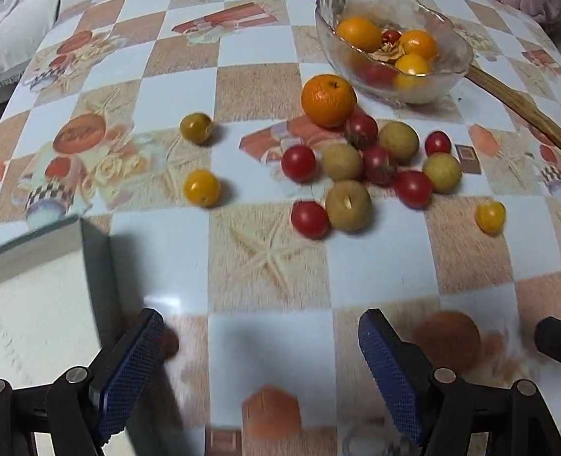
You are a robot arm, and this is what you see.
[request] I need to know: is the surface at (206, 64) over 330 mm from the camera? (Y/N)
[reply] N.
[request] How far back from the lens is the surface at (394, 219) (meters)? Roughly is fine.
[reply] 0.18 m.
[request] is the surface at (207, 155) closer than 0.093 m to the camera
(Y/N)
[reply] N.
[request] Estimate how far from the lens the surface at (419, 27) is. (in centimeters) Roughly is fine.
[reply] 22 cm.
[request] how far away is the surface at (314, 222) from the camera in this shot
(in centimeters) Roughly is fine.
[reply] 16 cm.
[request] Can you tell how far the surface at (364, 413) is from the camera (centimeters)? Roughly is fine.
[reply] 14 cm.
